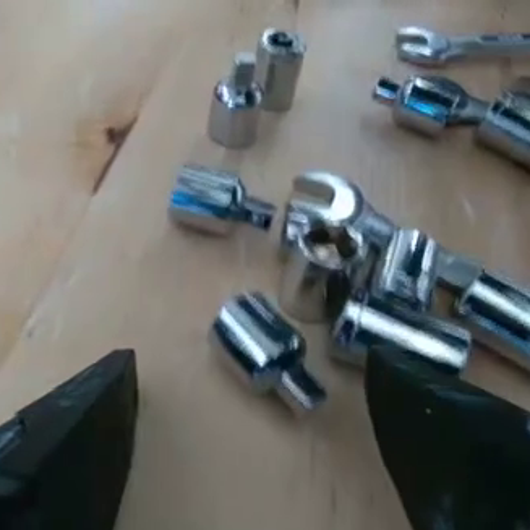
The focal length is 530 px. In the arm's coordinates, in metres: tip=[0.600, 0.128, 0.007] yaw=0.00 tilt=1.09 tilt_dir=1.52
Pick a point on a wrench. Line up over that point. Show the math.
Wrench: pixel (428, 47)
Where the gripper would land: (247, 381)
Offset right in the image ≈ 0.080 m
Offset up in the image ≈ 0.153 m
Image right, in the arm's axes = (cos(yaw), sin(yaw)) = (cos(0.00), sin(0.00)) = (1.000, 0.000)
Image up, in the arm's axes = (-sin(yaw), cos(yaw)) = (0.000, 1.000)
Move = offset right × image right + offset up × image up = 0.080 × (1.000, 0.000) + 0.153 × (0.000, 1.000) = (0.080, 0.153) m
Target = tip + move = (0.600, 0.128) + (0.080, 0.153) = (0.680, 0.281) m
Length of the move = √(0.080² + 0.153²) = 0.173 m
Lined up to begin with (within 0.02 m)? 0.173 ≥ 0.02, so no
